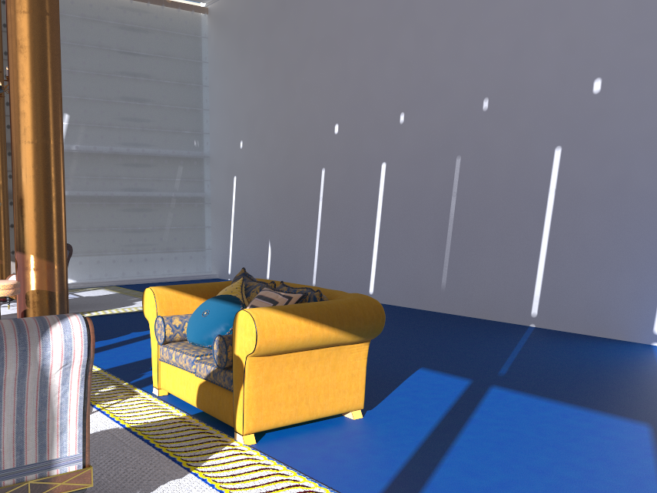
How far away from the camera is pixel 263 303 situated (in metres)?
4.59

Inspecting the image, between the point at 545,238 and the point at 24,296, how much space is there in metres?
5.79

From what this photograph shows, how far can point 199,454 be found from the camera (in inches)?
154

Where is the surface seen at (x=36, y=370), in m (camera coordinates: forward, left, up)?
(2.65, 1.14, -0.49)

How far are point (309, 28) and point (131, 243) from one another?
5548 mm

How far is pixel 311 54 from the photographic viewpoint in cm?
1167

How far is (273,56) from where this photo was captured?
12.6 m

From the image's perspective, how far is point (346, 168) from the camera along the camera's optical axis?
11.0 meters

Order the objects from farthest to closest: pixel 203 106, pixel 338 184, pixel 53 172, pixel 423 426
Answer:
pixel 203 106 → pixel 338 184 → pixel 53 172 → pixel 423 426

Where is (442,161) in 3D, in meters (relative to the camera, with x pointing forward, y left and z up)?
(9.37, -1.56, 1.16)

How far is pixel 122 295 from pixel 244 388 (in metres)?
8.11

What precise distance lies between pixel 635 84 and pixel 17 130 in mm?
6323

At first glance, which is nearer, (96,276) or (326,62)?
(326,62)

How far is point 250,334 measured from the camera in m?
3.94

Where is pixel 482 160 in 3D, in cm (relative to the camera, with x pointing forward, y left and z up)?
(881, -199, 110)

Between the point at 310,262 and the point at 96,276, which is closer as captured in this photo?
the point at 310,262

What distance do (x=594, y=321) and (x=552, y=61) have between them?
303 centimetres

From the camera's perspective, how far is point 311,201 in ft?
38.8

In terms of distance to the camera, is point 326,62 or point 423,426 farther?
point 326,62

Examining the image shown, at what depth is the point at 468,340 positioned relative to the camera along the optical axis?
24.3ft

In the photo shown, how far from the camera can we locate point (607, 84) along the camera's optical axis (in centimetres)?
742

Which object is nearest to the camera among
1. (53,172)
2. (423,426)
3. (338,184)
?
(423,426)

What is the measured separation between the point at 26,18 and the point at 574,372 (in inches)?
241
